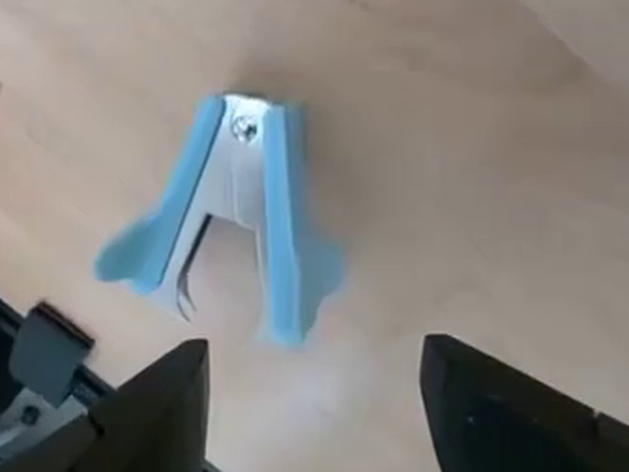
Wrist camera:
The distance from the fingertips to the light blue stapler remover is 4 cm.
